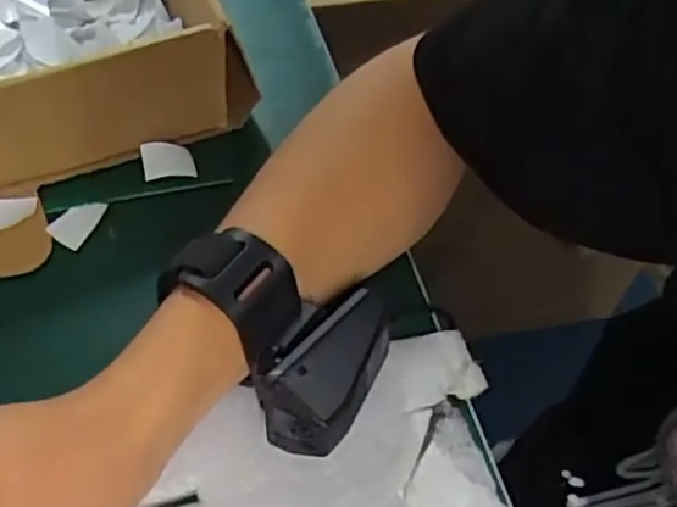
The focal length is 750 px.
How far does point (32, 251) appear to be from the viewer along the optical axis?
35.3 cm

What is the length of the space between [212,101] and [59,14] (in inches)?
5.28

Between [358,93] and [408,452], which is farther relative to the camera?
[358,93]

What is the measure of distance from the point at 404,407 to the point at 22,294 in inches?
7.24

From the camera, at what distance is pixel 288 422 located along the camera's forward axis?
0.900ft

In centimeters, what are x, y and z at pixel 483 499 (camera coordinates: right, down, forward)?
(5.2, 9.2, 30.2)

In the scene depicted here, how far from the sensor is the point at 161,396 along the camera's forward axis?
0.845 feet

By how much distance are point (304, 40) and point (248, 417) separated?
263 mm

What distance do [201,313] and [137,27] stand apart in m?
0.245

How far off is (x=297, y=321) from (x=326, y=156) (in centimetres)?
8.9

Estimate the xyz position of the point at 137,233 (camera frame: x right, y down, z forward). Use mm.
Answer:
(-104, -10, 371)

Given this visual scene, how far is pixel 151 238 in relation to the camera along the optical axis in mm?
372

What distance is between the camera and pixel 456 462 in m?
0.312

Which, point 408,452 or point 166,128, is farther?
point 166,128

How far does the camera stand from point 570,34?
11.45 inches

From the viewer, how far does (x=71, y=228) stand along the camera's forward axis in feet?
1.191

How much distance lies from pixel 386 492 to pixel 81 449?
12.5 cm

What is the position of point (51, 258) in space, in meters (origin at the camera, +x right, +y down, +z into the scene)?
(-0.143, 0.003, 0.355)

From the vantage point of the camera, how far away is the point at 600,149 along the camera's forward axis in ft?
0.975

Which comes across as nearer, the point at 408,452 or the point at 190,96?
the point at 408,452

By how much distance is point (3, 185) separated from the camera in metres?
0.371
